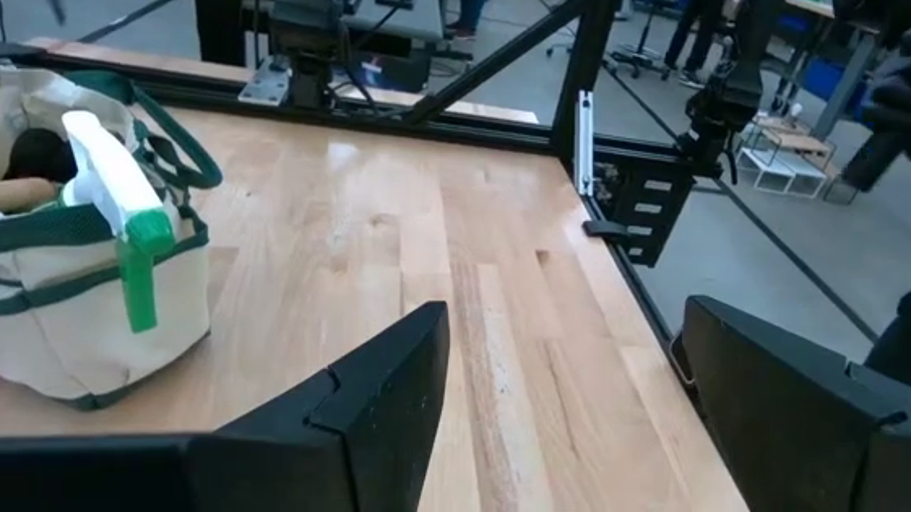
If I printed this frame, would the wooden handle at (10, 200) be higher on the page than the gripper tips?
Yes.

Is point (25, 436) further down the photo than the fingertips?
Yes.

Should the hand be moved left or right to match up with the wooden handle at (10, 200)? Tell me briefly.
Easy: left.

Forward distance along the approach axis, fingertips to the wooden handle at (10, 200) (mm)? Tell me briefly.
It's 165 mm.

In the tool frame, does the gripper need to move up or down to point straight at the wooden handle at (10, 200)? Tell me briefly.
It's down in the gripper's frame.

